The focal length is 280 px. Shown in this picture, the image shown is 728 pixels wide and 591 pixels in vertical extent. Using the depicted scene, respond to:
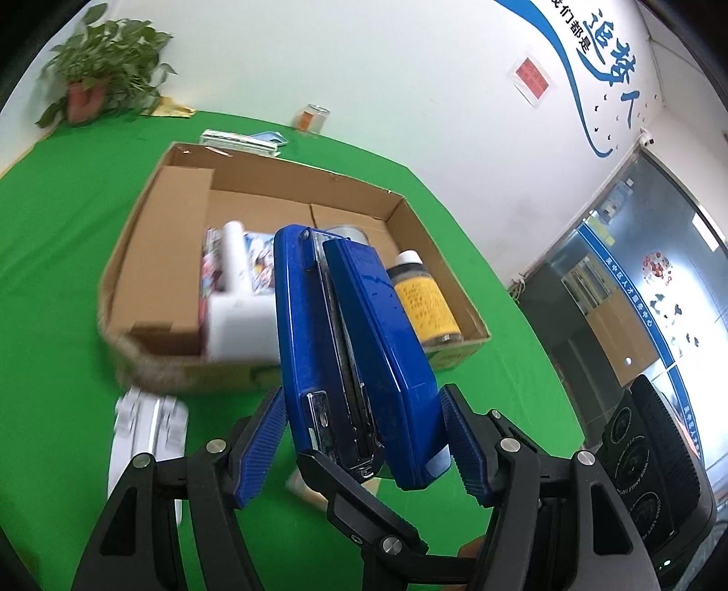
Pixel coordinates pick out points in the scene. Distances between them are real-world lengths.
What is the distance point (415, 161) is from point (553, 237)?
1.778 metres

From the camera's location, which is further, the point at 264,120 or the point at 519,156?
the point at 519,156

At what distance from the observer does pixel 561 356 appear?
215.6 centimetres

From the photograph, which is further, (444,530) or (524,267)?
(524,267)

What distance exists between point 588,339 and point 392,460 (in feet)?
8.927

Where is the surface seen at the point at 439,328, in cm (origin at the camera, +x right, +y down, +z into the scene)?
(8.7, 1.5, 31.6)

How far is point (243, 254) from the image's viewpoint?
0.258 m

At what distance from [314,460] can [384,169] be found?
1.016 meters

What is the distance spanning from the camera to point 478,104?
90.0 centimetres

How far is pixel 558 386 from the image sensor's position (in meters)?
0.585

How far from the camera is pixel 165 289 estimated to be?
19.6cm

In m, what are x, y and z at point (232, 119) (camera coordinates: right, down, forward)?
(-0.422, -0.628, 0.661)

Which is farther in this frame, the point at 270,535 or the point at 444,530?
the point at 444,530

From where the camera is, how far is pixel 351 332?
131 millimetres

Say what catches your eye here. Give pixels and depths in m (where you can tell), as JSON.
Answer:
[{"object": "white phone stand", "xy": [145, 431], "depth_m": 0.165}, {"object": "blue stapler", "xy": [345, 328], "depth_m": 0.137}, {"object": "white bottle", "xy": [237, 291]}, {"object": "open cardboard box", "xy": [181, 368], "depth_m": 0.171}]

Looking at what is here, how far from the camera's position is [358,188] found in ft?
1.667

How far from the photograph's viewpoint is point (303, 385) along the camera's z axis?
126mm

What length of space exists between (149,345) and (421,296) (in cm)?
29.4
